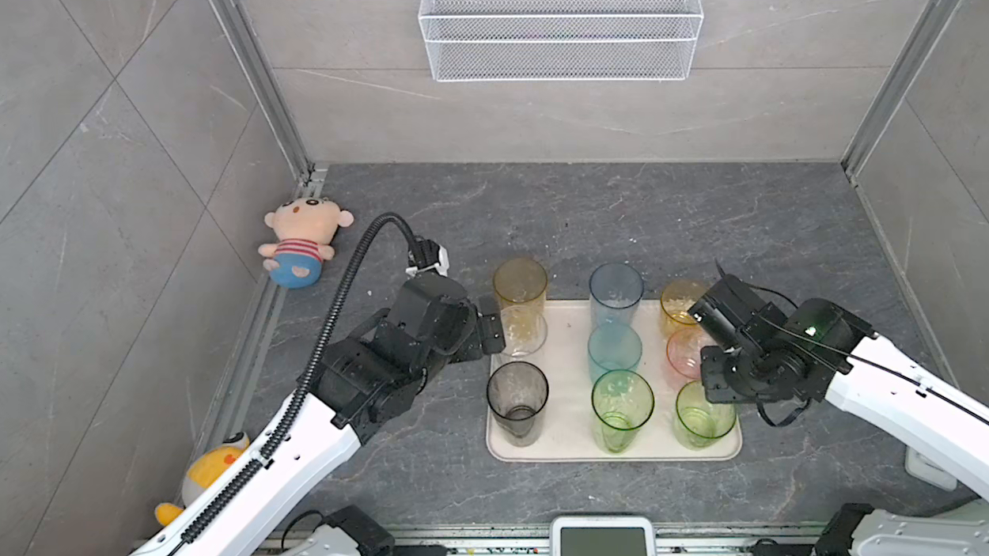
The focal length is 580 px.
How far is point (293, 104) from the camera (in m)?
1.157
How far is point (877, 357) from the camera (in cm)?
50.1
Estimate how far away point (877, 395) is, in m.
0.485
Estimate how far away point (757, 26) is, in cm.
102.3
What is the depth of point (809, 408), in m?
0.585
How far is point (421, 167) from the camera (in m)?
1.243
